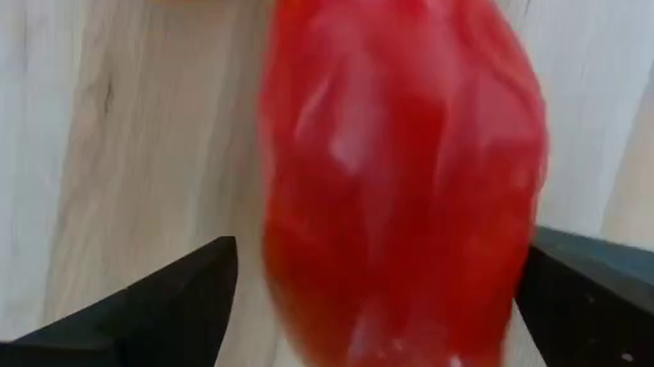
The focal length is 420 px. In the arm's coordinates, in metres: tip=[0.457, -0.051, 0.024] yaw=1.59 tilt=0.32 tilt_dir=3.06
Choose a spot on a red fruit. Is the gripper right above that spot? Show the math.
Red fruit: at (398, 153)
Spot straight below the gripper: (366, 251)
Offset right in the image ≈ 0.003 m
Offset up in the image ≈ 0.025 m
Image right, in the arm's axes = (cos(yaw), sin(yaw)) = (cos(1.59), sin(1.59)) = (-0.019, 1.000)
Image up, in the arm's axes = (-sin(yaw), cos(yaw)) = (-1.000, -0.019)
Move = offset right * image right + offset up * image up = 0.003 * (-0.019, 1.000) + 0.025 * (-1.000, -0.019) = (-0.025, 0.003) m
New position = tip + move = (0.457, -0.051) + (-0.025, 0.003) = (0.432, -0.048) m
Distance to move = sqrt((-0.025)^2 + 0.003^2) = 0.025 m
Lined up (within 0.02 m)? 0.025 >= 0.02, so no
